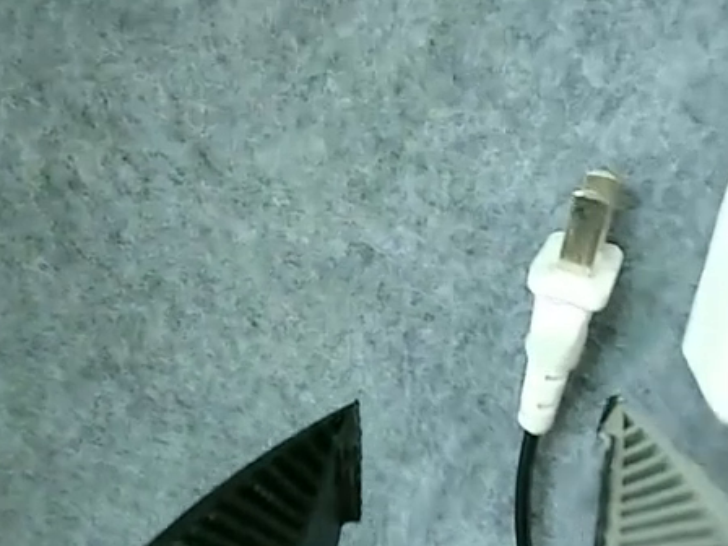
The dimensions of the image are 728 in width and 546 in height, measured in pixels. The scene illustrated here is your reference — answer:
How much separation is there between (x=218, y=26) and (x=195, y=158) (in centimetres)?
2.8

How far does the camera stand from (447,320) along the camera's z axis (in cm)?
15.7

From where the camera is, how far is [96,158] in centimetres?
16.9

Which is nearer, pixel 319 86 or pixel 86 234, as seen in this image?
pixel 319 86

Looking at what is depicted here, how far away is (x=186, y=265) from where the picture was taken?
0.562 ft

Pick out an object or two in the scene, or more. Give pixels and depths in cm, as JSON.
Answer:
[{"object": "plug", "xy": [567, 298], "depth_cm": 12.7}, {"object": "grey carpet", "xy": [124, 160], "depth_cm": 16.7}]

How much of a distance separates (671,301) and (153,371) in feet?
0.399

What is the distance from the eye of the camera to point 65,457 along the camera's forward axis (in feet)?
0.662

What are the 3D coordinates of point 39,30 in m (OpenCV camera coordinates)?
(-0.069, -0.052, 0.163)

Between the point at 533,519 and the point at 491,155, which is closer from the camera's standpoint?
the point at 491,155

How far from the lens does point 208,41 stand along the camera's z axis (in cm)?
15.3

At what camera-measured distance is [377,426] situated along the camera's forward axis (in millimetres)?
170

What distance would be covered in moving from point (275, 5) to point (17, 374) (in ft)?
0.390

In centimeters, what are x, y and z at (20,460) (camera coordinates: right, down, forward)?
(-9.5, 5.2, 20.7)

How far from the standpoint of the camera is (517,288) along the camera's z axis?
0.150 m

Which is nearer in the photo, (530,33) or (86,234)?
(530,33)

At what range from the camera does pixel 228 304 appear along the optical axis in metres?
0.171

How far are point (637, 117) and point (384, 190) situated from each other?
0.050 meters
